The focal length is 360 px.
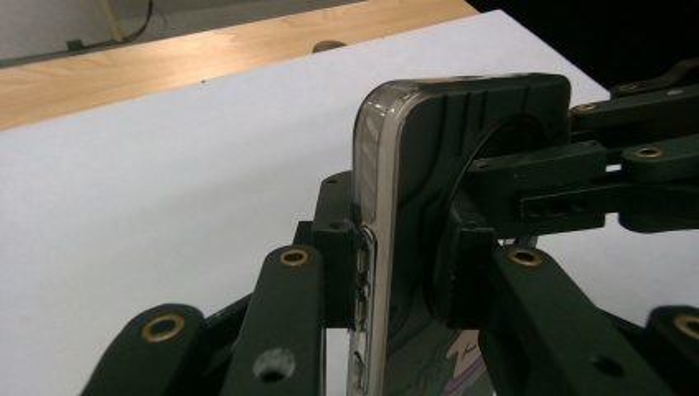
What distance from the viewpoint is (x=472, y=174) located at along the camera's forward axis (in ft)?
0.28

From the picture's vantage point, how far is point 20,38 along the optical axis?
4.220ft

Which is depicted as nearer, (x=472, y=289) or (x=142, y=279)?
(x=472, y=289)

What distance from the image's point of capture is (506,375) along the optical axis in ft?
0.22

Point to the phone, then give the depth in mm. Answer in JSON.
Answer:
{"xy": [412, 141], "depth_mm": 72}

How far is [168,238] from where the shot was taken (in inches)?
9.18

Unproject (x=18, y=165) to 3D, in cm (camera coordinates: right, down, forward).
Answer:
(-22.9, -2.2, 24.6)

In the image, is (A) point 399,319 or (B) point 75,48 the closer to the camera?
(A) point 399,319

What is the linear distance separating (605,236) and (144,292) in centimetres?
33.9

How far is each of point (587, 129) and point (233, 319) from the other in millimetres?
115

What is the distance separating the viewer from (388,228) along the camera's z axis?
0.250 ft

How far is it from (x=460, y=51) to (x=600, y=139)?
0.33m

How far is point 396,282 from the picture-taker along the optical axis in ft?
0.27

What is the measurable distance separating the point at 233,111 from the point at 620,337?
0.30m

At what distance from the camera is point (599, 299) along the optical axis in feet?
0.83

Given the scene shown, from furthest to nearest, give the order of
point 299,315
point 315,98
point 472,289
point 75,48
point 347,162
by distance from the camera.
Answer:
1. point 75,48
2. point 315,98
3. point 347,162
4. point 472,289
5. point 299,315

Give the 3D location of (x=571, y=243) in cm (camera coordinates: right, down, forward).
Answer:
(17.4, 3.5, 27.9)

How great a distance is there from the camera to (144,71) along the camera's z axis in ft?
1.13
